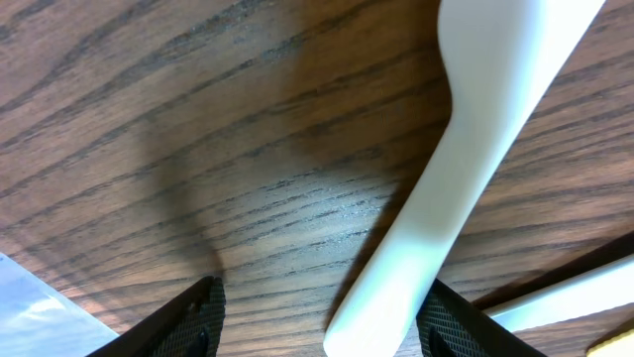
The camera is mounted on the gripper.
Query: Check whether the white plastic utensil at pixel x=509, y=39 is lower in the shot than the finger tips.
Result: no
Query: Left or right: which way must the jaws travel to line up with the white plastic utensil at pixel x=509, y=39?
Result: right
